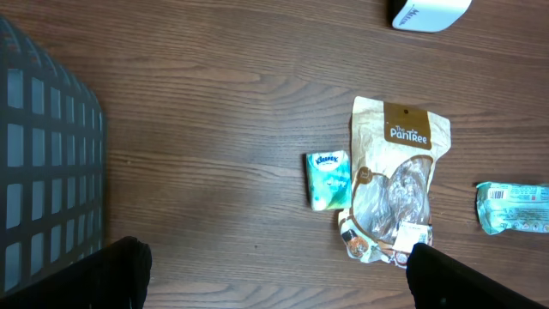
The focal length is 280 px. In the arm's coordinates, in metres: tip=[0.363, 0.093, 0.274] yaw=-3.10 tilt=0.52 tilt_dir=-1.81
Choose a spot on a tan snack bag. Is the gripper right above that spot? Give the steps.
Tan snack bag: at (401, 142)
Spot straight below the gripper: (242, 189)
Offset right in the picture ≈ 0.211 m
Offset up in the picture ≈ 0.065 m
Picture right, in the arm's axes = (cos(yaw), sin(yaw)) = (cos(-3.10), sin(-3.10)) = (-0.999, -0.042)
Picture up, in the arm's axes = (-sin(yaw), cos(yaw)) = (0.042, -0.999)
Move = offset right × picture right + offset up × picture up = 0.211 × (-0.999, -0.042) + 0.065 × (0.042, -0.999) = (-0.208, -0.074) m
Goal = tip + move = (0.363, 0.093) + (-0.208, -0.074) = (0.155, 0.019) m
Distance to move = √((-0.208)² + (-0.074)²) = 0.221 m
Lined up (within 0.02 m)? 0.221 ≥ 0.02, so no
